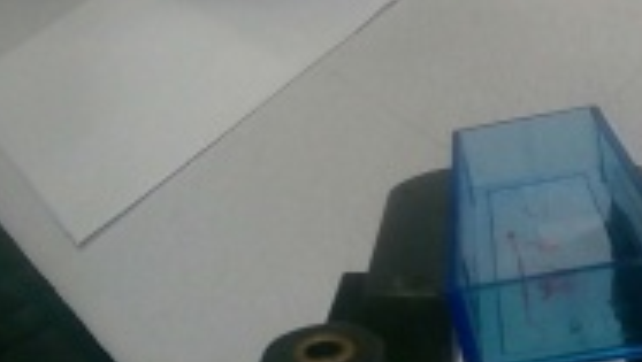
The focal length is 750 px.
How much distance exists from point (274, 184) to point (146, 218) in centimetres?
4.1

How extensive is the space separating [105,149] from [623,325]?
224mm

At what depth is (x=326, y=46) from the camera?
0.268 m

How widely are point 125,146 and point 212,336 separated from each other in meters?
0.082

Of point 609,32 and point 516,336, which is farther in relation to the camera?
point 609,32

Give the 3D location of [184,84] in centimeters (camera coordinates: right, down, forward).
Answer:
(-4.6, -3.4, 27.8)

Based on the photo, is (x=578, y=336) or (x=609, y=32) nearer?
(x=578, y=336)

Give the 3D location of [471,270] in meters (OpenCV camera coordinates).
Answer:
(0.017, 0.010, 0.083)

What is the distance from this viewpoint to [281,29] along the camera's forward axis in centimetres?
28.0

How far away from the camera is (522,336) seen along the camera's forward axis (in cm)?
7.4

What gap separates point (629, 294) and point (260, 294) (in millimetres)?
156

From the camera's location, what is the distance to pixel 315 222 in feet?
0.744

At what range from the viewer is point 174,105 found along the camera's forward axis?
0.895ft

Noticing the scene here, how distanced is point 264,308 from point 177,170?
2.46 inches

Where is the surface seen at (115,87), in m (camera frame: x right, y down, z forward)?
(-0.071, -0.033, 0.287)

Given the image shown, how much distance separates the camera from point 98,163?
0.267 m

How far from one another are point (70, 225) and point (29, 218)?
0.016 m

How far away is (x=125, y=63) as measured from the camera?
29.3cm

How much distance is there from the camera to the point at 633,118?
21.3cm

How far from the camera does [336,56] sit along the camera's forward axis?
0.264 metres
